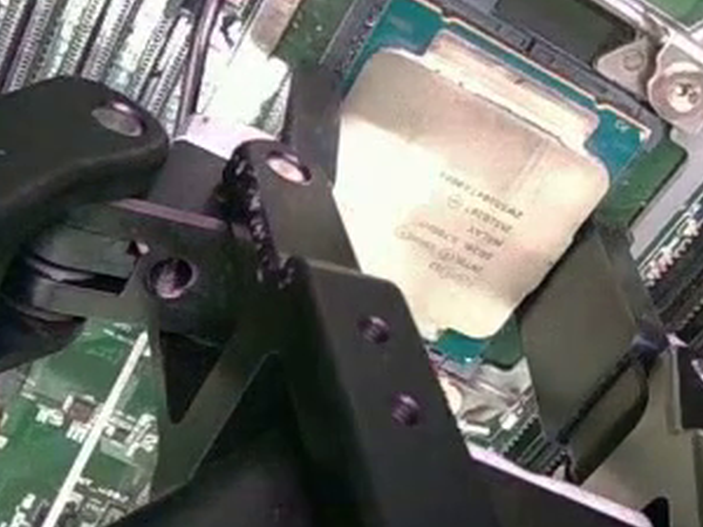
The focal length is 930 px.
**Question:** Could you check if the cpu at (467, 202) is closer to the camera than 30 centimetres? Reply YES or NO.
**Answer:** YES

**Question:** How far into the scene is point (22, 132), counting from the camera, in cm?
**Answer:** 9.6

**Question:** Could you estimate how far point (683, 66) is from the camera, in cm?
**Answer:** 13.5

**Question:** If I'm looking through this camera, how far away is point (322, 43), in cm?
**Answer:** 14.1

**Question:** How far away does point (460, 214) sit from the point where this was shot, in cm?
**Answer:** 14.6

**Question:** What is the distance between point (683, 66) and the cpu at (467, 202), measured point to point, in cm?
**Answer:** 3.8

